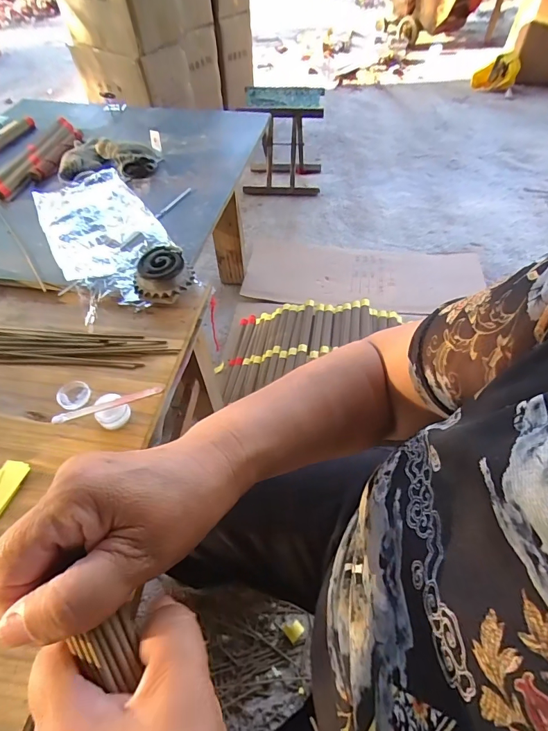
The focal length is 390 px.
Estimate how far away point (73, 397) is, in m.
0.486
